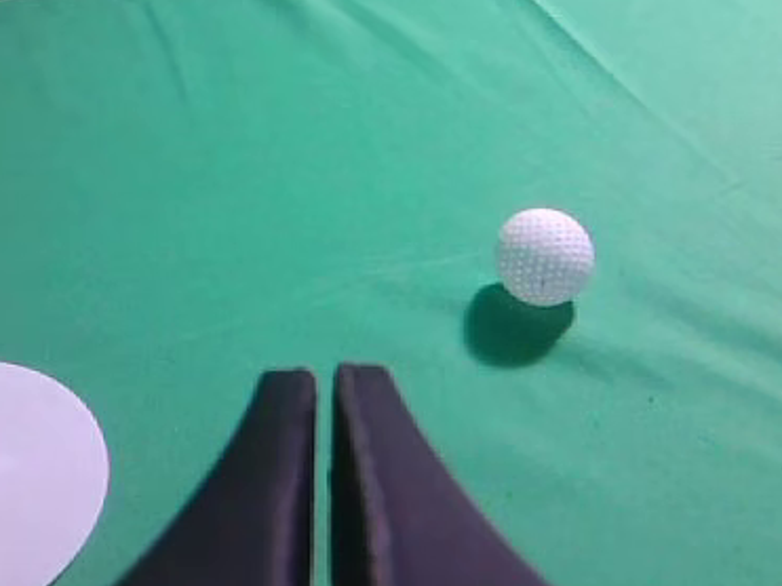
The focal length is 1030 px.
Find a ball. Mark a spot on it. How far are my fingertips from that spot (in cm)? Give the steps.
Where the fingertips would meet: pixel (329, 446), depth ≈ 12.0 cm
Ball: pixel (546, 251), depth ≈ 41.1 cm
Forward = object depth − fingertip depth = 41.1 − 12.0 = 29.1 cm
Right of the fingertips ≈ 9.2 cm
Down from the fingertips ≈ -0.1 cm
Straight-line distance = √(forward² + right² + down²) = √(29.1² + 9.2² + (-0.1)²) = 30.5 cm
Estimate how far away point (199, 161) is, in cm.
54.3
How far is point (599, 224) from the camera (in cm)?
47.3
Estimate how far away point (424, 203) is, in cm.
49.7
